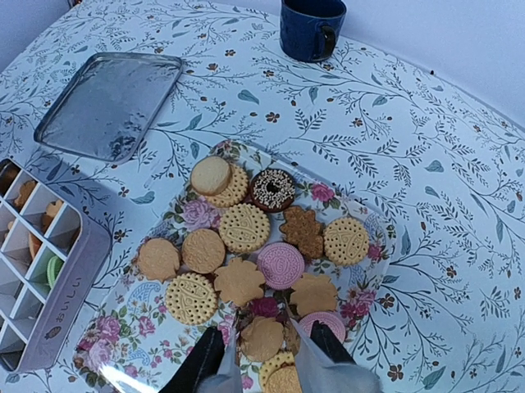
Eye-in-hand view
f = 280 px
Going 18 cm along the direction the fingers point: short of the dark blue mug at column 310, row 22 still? Yes
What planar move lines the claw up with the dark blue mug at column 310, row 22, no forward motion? Approximately 5.9 cm to the right and 15.5 cm up.
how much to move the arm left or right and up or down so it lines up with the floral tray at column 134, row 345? Move the gripper 12.2 cm to the left and 13.2 cm down.
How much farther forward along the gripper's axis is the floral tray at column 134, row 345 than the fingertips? 7.3 cm or so.
